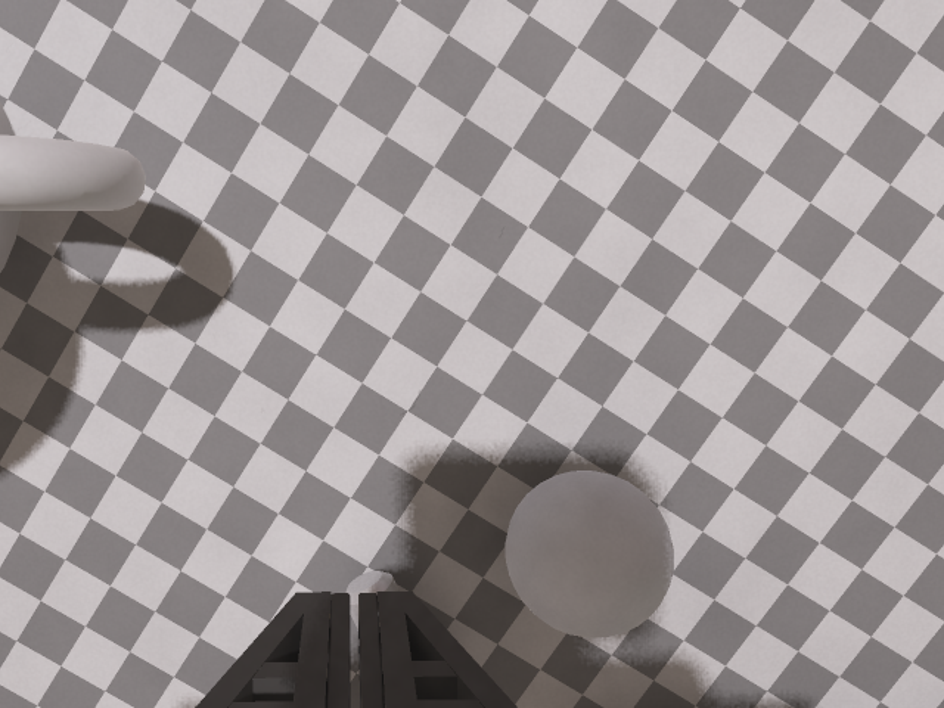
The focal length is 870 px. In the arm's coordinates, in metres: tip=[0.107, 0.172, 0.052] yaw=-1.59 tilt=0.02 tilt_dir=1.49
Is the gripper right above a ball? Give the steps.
Ball: at (589, 553)
Spot straight below the gripper: (359, 443)
Offset right in the picture ≈ 0.042 m
Offset up in the picture ≈ -0.013 m
Picture right, in the arm's axes = (cos(yaw), sin(yaw)) = (cos(-1.59), sin(-1.59)) = (-0.019, -1.000)
Picture up, in the arm's axes = (-sin(yaw), cos(yaw)) = (1.000, -0.019)
Move = offset right × picture right + offset up × picture up = 0.042 × (-0.019, -1.000) + (-0.013) × (1.000, -0.019) = (-0.014, -0.042) m
Target = tip + move = (0.107, 0.172) + (-0.014, -0.042) = (0.093, 0.130) m
Length of the move = √((-0.014)² + (-0.042)²) = 0.044 m
Lined up (within 0.02 m)? 0.044 ≥ 0.02, so no
